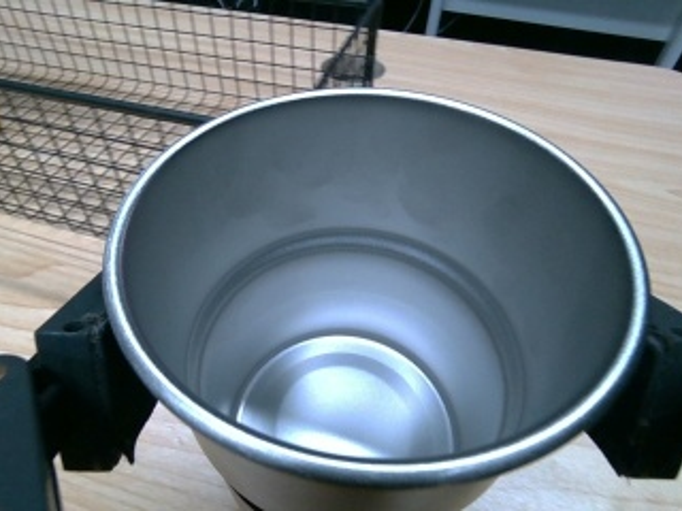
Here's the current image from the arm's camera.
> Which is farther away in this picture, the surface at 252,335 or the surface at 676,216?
surface at 676,216
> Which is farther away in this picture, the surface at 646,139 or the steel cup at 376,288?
surface at 646,139
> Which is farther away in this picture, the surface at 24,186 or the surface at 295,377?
surface at 24,186
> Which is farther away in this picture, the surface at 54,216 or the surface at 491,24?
surface at 491,24
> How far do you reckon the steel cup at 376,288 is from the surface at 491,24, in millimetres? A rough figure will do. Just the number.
2095
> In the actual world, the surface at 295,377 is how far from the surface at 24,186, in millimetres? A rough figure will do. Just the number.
214
